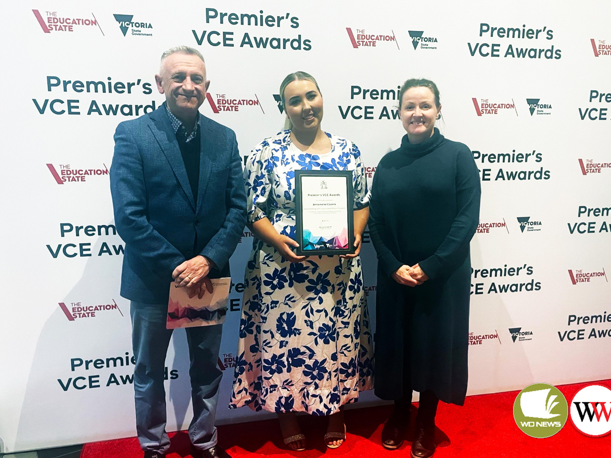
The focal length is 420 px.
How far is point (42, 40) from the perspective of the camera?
6.63ft

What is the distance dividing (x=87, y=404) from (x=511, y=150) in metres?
2.89

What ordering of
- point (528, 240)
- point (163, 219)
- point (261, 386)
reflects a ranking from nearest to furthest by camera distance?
point (163, 219)
point (261, 386)
point (528, 240)

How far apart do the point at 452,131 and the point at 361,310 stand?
1197 mm

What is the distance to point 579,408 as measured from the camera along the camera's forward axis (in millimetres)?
2494

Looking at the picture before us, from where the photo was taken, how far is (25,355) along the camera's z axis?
2217 mm

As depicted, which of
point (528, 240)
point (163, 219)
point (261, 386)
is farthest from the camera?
point (528, 240)

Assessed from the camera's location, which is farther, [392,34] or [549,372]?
[549,372]

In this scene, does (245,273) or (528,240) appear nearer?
(245,273)

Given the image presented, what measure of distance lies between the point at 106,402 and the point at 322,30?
238cm

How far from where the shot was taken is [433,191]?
1.97 m

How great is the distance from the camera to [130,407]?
2367 mm

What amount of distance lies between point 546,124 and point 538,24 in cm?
59

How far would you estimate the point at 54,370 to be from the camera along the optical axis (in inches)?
88.8

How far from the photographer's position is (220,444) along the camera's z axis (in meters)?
2.27

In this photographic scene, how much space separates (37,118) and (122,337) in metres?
1.21

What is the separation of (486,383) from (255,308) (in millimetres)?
1722

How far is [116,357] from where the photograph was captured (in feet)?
7.60

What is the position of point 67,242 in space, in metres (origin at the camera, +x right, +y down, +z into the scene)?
(-1.24, 0.07, 2.19)

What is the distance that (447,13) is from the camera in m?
2.38

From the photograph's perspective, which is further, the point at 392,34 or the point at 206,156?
the point at 392,34

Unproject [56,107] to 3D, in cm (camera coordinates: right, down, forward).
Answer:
(-124, -61, 208)

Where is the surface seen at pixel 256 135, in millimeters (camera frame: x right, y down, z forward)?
(-268, -515, 2298)
